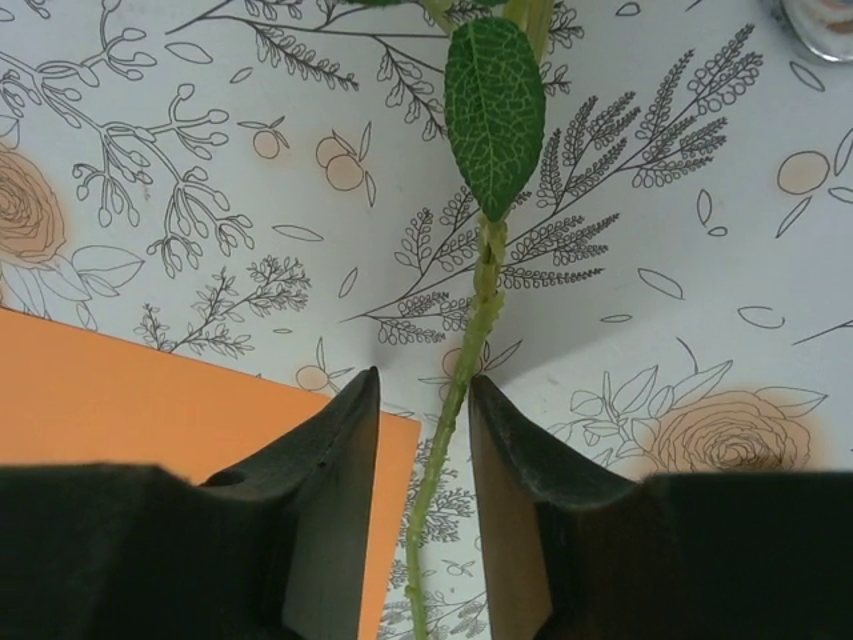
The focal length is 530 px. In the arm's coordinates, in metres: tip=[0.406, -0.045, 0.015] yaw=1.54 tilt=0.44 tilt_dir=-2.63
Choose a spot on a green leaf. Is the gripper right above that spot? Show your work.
Green leaf: at (493, 107)
Spot straight below the gripper: (426, 378)
Offset right in the image ≈ 0.018 m
Offset up in the image ≈ 0.076 m
Image right, in the arm's axes = (cos(yaw), sin(yaw)) = (cos(1.54), sin(1.54)) = (0.031, 1.000)
Image up, in the arm's axes = (-sin(yaw), cos(yaw)) = (-1.000, 0.031)
Move = offset right · image right + offset up · image up = 0.018 · (0.031, 1.000) + 0.076 · (-1.000, 0.031) = (-0.075, 0.020) m
New position = tip + move = (0.406, -0.045) + (-0.075, 0.020) = (0.331, -0.025) m
Length of the move = √((-0.075)² + 0.020²) = 0.078 m
Lined up (within 0.02 m)? 0.078 ≥ 0.02, so no
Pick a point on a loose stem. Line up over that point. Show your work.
Loose stem: at (469, 334)
Spot straight below the gripper: (426, 378)
Offset right in the image ≈ 0.012 m
Offset up in the image ≈ 0.016 m
Image right, in the arm's axes = (cos(yaw), sin(yaw)) = (cos(1.54), sin(1.54)) = (0.031, 1.000)
Image up, in the arm's axes = (-sin(yaw), cos(yaw)) = (-1.000, 0.031)
Move = offset right · image right + offset up · image up = 0.012 · (0.031, 1.000) + 0.016 · (-1.000, 0.031) = (-0.016, 0.012) m
New position = tip + move = (0.406, -0.045) + (-0.016, 0.012) = (0.390, -0.033) m
Length of the move = √((-0.016)² + 0.012²) = 0.02000 m
Lined up already (within 0.02 m)? 0.02000 ≥ 0.02, so no
